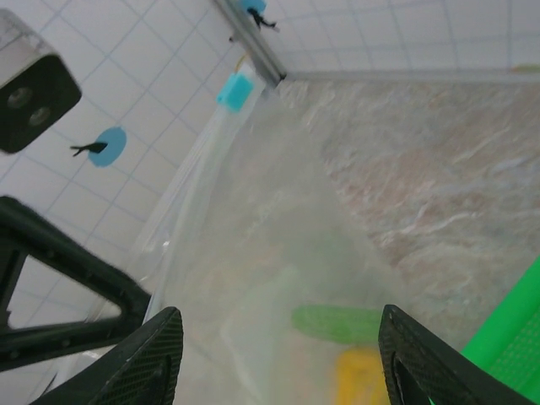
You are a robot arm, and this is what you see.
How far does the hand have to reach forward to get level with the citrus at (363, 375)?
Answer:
0.168 m.
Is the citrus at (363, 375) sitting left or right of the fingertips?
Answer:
Right.
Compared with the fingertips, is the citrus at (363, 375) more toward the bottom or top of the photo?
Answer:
Bottom.
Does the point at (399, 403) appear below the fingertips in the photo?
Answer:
Yes.
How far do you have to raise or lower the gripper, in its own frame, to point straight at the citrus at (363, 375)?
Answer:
Down by 0.251 m.
